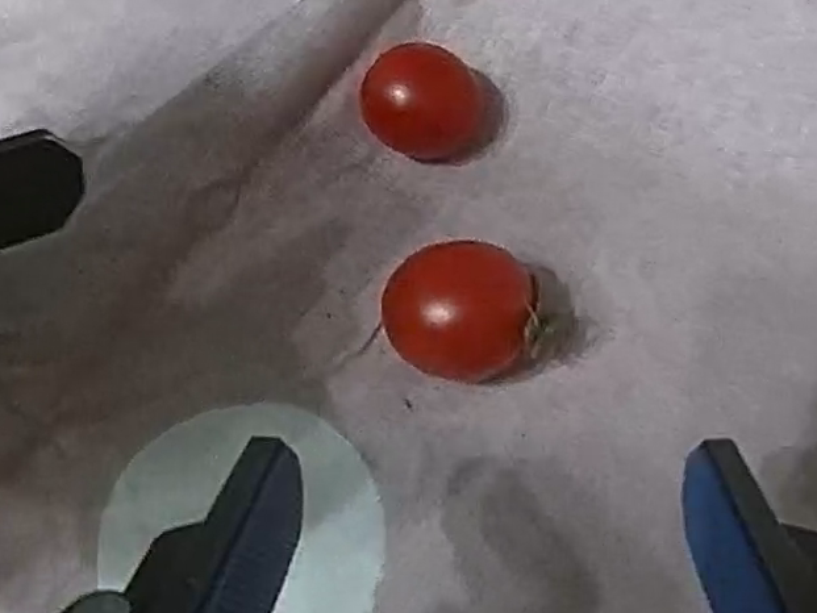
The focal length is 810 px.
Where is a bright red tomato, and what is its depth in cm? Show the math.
Position in the image: (457, 303)
Edge pixels: (382, 311), (538, 311)
Apparent size = 538 - 382 = 156 px
Real size ≈ 3.2 cm
Depth = focal length * real size / apparent size = 810 * 3.2 / 156 = 16.6 cm
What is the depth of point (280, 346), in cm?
18.4
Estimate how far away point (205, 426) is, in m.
0.176
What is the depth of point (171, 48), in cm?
24.6
